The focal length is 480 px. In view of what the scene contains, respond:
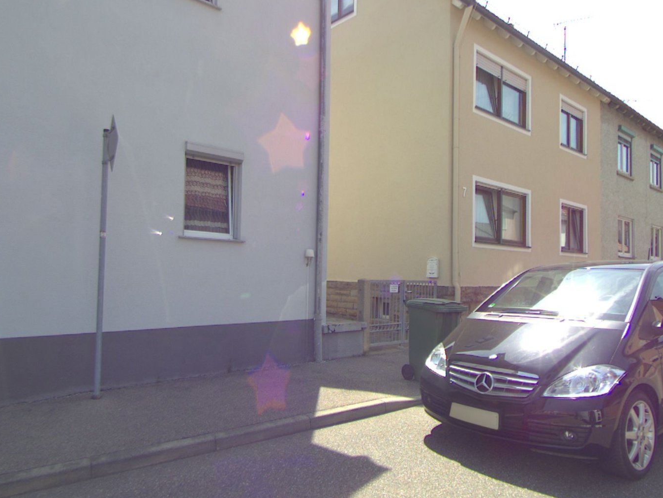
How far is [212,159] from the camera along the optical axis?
6834mm

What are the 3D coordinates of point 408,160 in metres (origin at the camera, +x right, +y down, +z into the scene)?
(1.69, -1.87, 10.81)

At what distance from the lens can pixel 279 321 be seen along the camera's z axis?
7.06 meters

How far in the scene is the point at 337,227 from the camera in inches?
487

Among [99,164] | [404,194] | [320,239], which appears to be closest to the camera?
[99,164]

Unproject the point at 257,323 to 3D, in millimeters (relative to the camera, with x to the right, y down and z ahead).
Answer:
(-1060, 1018, 6846)

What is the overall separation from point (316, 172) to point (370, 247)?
428 cm

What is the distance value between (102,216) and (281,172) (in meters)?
2.72

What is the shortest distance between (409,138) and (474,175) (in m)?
1.65

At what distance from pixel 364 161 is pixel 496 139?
3.06 m

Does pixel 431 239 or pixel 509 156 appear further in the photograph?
pixel 509 156

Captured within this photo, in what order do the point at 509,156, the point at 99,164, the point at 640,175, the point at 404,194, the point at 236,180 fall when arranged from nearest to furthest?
1. the point at 99,164
2. the point at 236,180
3. the point at 404,194
4. the point at 509,156
5. the point at 640,175

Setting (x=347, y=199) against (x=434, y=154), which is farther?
(x=347, y=199)

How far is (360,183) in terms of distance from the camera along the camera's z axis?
11853mm

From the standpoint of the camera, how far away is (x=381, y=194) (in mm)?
11363

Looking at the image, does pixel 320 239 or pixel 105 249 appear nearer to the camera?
pixel 105 249

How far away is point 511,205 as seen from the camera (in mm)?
13558

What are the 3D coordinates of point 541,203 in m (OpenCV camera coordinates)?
(5.53, -1.14, 13.24)

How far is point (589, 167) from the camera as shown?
612 inches

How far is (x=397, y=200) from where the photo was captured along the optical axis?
36.2 feet

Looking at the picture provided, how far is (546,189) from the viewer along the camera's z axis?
13.4m

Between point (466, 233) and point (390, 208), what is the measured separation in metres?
1.71

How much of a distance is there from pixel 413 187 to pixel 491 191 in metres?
2.56
